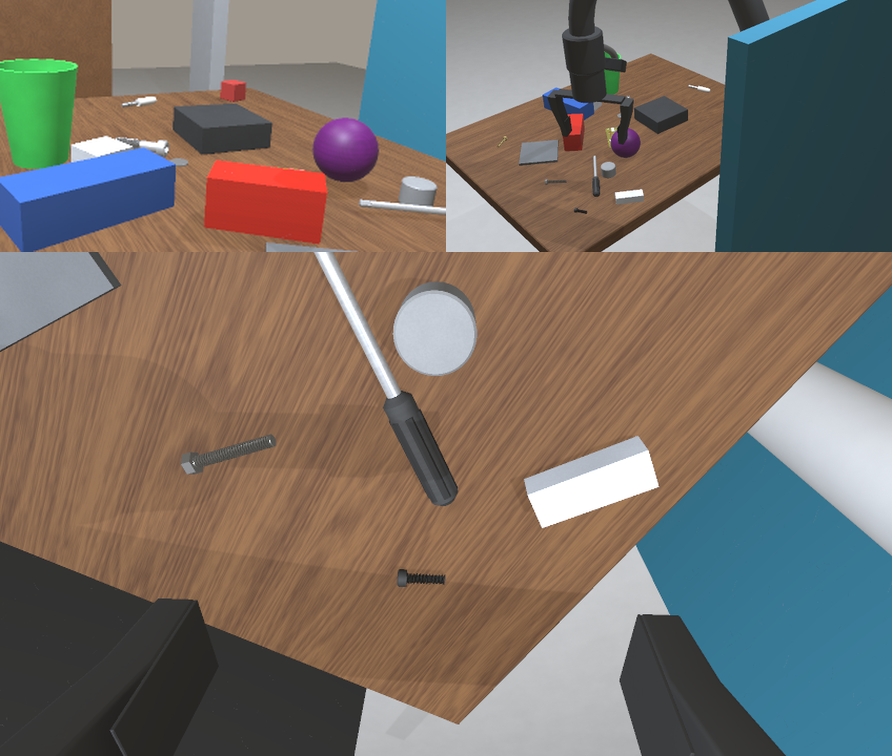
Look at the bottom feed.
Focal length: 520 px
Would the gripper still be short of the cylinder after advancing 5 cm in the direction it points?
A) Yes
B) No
A
